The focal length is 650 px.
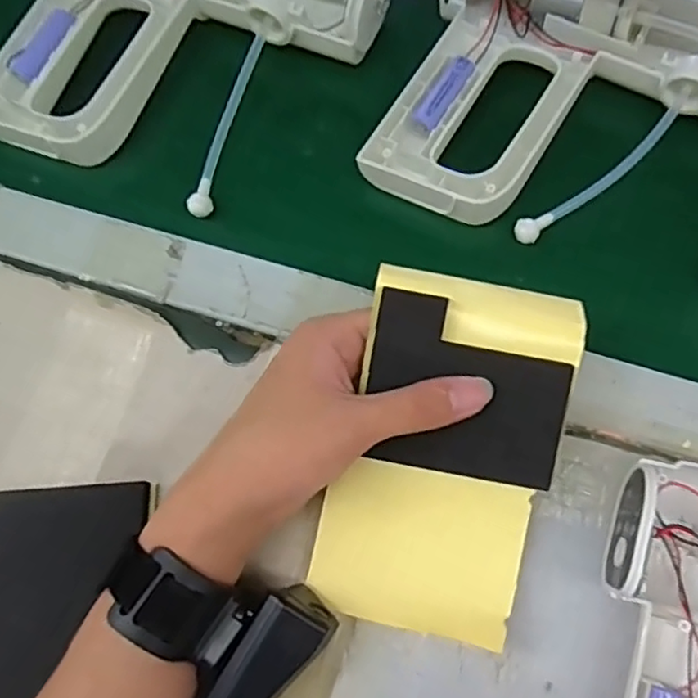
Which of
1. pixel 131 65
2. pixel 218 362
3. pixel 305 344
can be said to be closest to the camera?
pixel 305 344

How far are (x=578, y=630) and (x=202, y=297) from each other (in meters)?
0.270

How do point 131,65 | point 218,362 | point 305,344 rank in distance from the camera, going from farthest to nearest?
point 131,65, point 218,362, point 305,344

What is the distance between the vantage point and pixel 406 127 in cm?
37.8

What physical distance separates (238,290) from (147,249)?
0.059 meters

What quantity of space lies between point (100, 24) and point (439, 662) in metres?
0.426

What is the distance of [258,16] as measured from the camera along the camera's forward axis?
40.4 centimetres

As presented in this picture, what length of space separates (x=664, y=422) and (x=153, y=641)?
266 mm

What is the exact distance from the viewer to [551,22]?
15.16 inches

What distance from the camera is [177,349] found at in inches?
14.67

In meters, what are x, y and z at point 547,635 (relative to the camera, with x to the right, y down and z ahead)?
(0.098, 0.140, 0.311)

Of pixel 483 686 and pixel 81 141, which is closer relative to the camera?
pixel 483 686

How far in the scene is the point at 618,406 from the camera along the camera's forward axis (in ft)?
1.101

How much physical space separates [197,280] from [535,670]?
27.6 centimetres

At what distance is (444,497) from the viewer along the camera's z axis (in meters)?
0.309

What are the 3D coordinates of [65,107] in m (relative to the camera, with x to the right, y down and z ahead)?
(-0.175, -0.150, 0.427)

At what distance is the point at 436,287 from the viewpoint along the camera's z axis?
29.8cm

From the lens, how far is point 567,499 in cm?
32.1

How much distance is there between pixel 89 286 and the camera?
393 mm

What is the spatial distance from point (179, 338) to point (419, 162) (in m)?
0.169

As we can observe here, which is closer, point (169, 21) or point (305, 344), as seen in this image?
point (305, 344)

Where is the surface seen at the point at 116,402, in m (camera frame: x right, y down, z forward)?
(-0.125, 0.029, 0.368)

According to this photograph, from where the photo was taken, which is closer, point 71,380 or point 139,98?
point 71,380
